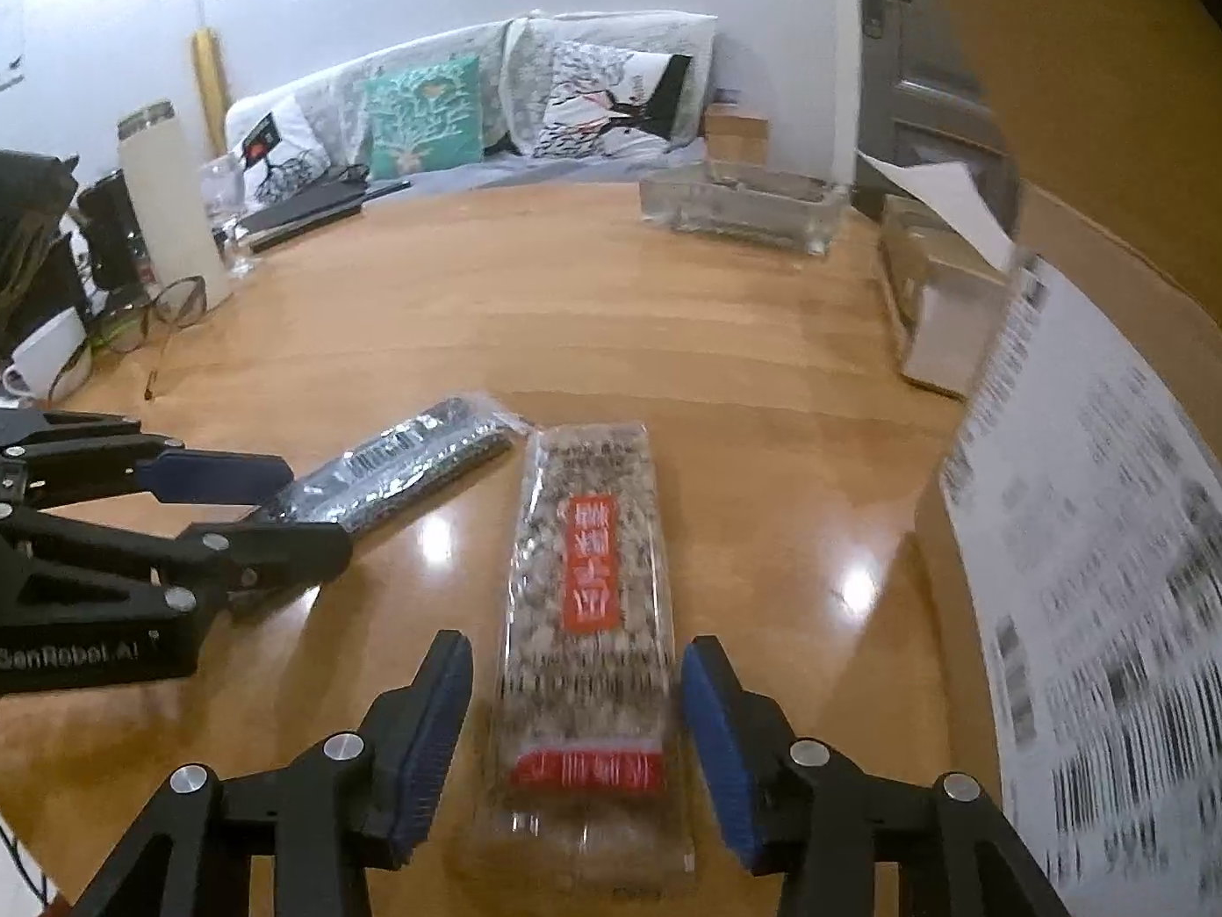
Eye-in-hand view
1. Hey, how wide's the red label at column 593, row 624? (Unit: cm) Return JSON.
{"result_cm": 1.5}
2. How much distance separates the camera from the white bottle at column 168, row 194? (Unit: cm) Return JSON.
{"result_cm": 30.5}
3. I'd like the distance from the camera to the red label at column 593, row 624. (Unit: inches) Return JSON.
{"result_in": 4.9}
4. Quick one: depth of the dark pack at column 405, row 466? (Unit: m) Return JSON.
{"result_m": 0.183}
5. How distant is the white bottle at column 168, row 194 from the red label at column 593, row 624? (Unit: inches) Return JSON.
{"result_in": 19.4}
